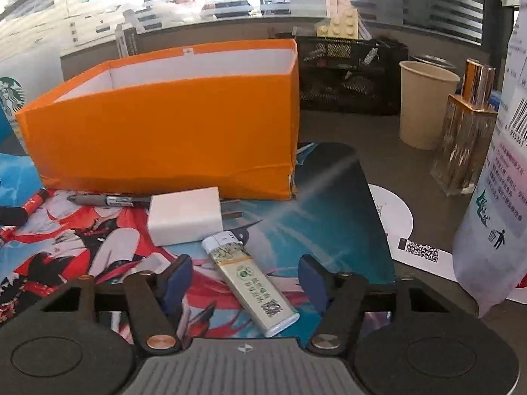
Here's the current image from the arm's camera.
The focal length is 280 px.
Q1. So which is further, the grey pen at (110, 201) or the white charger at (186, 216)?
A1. grey pen

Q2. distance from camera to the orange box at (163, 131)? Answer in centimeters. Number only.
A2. 20.5

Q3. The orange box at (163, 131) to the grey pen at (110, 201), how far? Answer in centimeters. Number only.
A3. 9.1

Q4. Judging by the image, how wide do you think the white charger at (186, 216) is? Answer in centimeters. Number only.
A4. 5.4

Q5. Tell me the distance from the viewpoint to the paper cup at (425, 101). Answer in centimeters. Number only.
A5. 25.2

